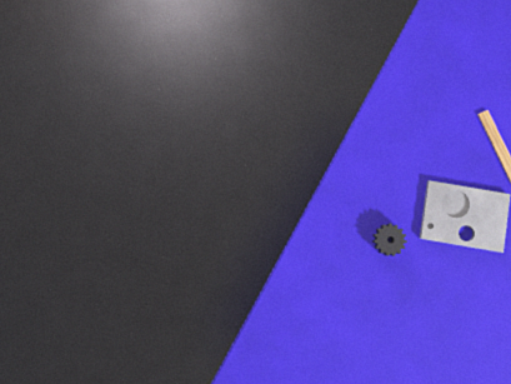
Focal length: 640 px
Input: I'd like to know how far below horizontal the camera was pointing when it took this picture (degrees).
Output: 85°
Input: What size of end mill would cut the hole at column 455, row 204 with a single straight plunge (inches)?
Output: 1.4 inches
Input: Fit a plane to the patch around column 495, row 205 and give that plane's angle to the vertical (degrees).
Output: 90°
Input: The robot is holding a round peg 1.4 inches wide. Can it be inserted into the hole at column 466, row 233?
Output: nope
